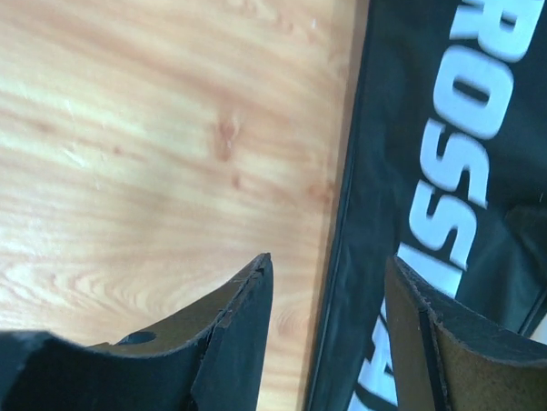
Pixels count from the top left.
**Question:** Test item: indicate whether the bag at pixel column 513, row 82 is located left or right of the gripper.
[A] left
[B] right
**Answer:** [B]

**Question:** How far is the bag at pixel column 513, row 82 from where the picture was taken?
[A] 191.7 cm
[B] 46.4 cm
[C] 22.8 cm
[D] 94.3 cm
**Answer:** [C]

